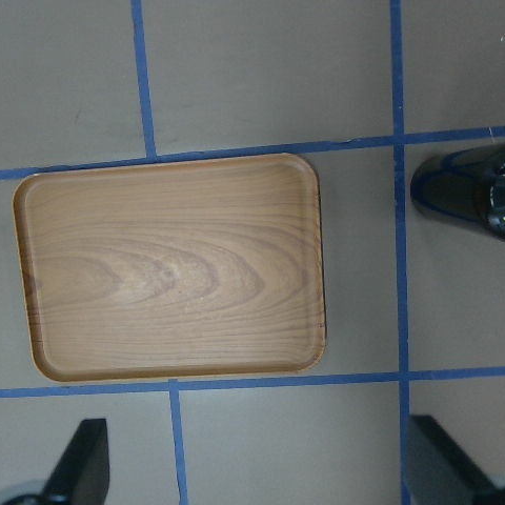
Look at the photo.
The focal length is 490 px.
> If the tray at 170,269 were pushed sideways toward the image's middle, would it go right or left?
right
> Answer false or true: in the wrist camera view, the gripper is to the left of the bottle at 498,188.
true
